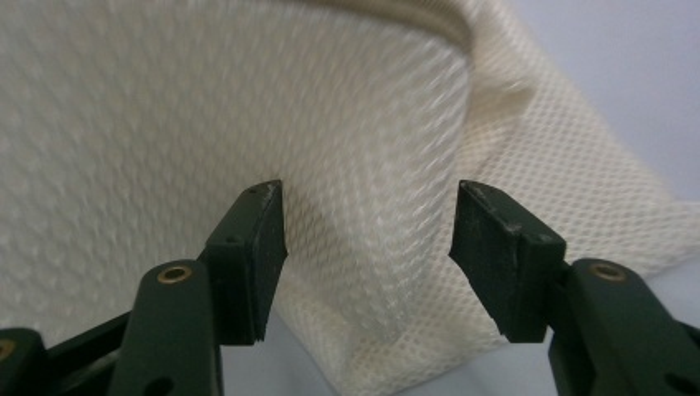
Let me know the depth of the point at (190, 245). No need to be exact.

13 centimeters

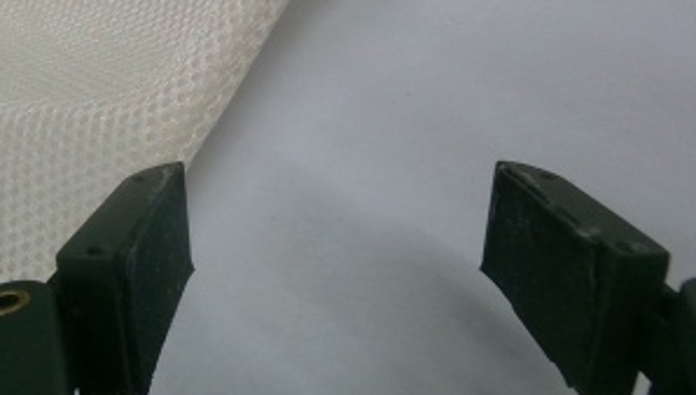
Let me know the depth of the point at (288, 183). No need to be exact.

15 centimeters

